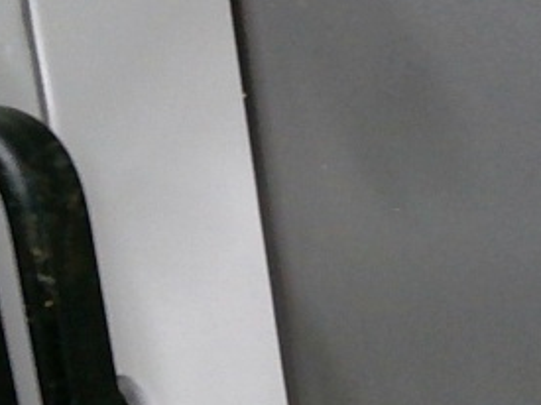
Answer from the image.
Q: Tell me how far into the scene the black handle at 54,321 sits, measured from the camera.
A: 123 mm
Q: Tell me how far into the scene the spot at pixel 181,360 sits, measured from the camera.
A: 225 mm
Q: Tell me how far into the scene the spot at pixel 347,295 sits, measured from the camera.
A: 284 mm
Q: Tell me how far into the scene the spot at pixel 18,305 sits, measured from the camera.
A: 171 mm
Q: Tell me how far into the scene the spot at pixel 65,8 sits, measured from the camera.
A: 190 mm
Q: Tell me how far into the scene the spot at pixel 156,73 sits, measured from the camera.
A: 224 mm
